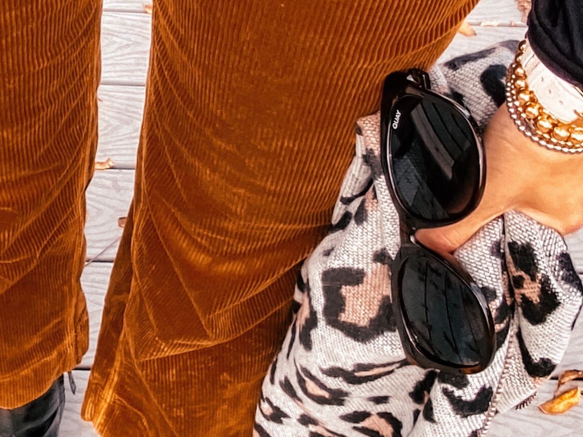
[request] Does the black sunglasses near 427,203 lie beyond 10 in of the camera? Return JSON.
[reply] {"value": true}
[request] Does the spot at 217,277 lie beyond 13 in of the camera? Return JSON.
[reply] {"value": true}
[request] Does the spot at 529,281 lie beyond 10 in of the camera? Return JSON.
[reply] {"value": true}
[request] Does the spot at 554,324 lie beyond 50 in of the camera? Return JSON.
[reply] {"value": false}
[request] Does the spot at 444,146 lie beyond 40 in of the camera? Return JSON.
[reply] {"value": false}
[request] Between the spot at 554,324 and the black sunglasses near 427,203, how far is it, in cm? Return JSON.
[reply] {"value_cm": 9.5}
